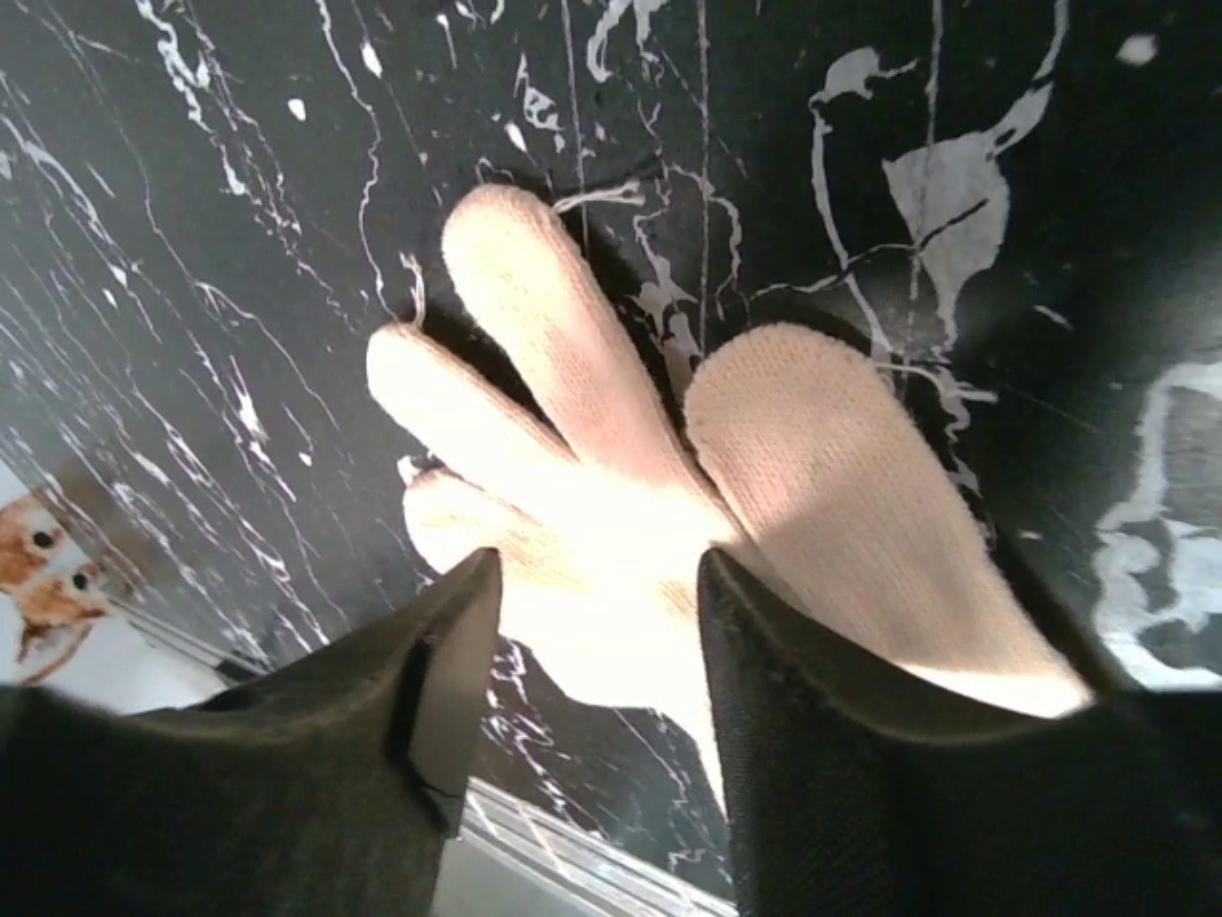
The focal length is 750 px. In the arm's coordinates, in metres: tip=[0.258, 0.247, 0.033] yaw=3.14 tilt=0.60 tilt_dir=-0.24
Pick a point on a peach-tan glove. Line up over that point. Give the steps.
Peach-tan glove: pixel (600, 514)
Going straight down, the gripper lands at: (624, 537)
Offset right in the image ≈ -0.006 m
Offset up in the image ≈ 0.004 m
Image right, in the arm's axes = (cos(yaw), sin(yaw)) = (cos(3.14), sin(3.14)) = (-1.000, 0.002)
Image up, in the arm's axes = (-sin(yaw), cos(yaw)) = (-0.002, -1.000)
Move = offset right × image right + offset up × image up = -0.006 × (-1.000, 0.002) + 0.004 × (-0.002, -1.000) = (0.006, -0.004) m
Goal = tip + move = (0.258, 0.247) + (0.006, -0.004) = (0.264, 0.243) m
Distance to move = √(0.006² + (-0.004)²) = 0.007 m
Already lined up (within 0.02 m)? 0.007 < 0.02, so yes
